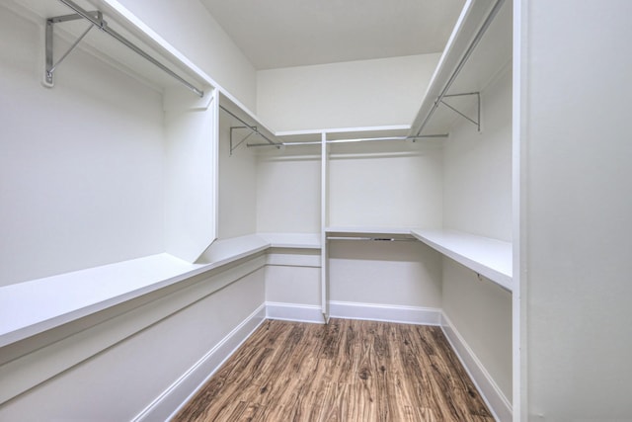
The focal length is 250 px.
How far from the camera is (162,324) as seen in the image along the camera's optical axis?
4.36ft

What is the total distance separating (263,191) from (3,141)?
2.00 meters

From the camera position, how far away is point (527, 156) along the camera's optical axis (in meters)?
0.63

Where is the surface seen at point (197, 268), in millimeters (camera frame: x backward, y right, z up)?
(-1425, -685, -330)

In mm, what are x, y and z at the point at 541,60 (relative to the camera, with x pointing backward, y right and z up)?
(-620, 565, 376)

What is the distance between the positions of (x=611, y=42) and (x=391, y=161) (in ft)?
6.50

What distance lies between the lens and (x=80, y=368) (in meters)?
0.94

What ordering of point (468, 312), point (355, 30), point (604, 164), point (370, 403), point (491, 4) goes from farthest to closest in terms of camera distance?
1. point (355, 30)
2. point (468, 312)
3. point (370, 403)
4. point (491, 4)
5. point (604, 164)

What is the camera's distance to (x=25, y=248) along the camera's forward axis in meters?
0.89

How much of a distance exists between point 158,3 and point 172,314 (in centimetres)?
186

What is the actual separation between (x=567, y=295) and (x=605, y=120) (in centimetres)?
44

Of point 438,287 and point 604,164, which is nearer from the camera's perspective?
point 604,164

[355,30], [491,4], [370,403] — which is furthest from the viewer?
[355,30]

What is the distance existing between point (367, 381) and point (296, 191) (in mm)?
1825

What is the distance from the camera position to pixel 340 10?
1.96 m

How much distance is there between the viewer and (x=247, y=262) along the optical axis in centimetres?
227

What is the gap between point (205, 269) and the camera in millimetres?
1502

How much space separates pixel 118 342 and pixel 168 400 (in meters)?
0.54

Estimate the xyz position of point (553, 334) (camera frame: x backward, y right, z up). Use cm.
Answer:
(-62, 59, -31)

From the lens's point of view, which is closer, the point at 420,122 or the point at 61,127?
the point at 61,127

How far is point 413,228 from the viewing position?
2.40 m

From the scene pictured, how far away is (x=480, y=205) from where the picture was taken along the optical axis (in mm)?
1660

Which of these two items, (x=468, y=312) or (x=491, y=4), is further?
(x=468, y=312)
